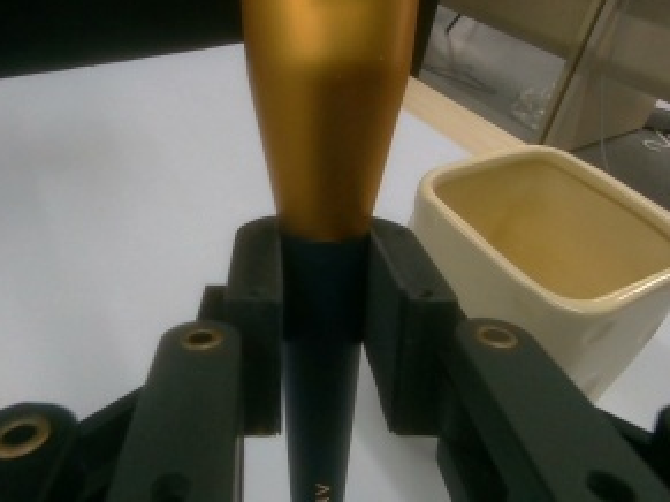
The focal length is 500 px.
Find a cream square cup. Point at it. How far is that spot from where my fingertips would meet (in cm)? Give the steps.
Where the fingertips would meet: at (314, 254), depth ≈ 11.2 cm
Cream square cup: at (565, 259), depth ≈ 22.5 cm
Ahead = object depth - fingertip depth = 22.5 - 11.2 = 11.3 cm
Right of the fingertips ≈ 12.2 cm
Down from the fingertips ≈ 0.9 cm
Distance = sqrt(ahead^2 + right^2 + down^2) = sqrt(11.3^2 + 12.2^2 + 0.9^2) = 16.7 cm
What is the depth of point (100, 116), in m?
0.447
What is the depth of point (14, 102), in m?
0.458
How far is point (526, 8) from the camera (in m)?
1.596
